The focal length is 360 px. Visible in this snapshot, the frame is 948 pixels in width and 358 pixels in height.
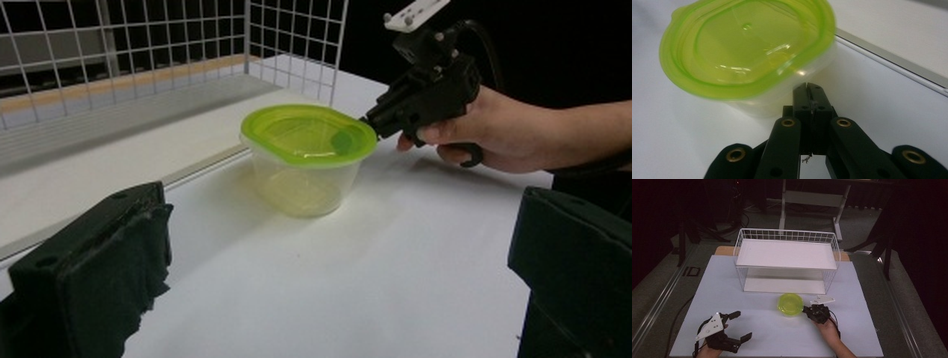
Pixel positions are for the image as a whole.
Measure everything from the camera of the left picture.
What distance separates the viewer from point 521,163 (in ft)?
1.120

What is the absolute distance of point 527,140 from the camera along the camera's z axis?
320mm

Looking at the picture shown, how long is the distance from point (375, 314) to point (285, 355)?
0.062 meters

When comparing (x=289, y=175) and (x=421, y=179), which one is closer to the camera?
(x=289, y=175)

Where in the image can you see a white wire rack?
(295,30)

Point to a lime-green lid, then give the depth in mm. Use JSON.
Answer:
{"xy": [308, 136], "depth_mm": 324}

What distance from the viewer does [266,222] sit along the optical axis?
0.911 ft

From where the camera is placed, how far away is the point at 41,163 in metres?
0.276

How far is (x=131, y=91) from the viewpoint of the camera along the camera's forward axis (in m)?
0.464

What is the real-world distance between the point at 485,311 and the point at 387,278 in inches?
2.56

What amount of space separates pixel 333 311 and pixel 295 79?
1.433 ft

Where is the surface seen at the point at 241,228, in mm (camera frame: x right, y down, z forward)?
(-57, 38, 266)

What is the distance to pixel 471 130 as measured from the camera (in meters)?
0.321

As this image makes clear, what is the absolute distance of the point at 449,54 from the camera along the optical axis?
0.292 meters

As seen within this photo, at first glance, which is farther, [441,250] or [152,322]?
[441,250]

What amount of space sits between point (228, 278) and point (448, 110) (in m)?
0.225

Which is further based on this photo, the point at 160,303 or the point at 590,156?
the point at 590,156

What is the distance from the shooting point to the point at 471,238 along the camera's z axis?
295mm

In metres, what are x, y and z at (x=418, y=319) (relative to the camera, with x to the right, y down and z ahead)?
(0.063, 0.087, 0.219)
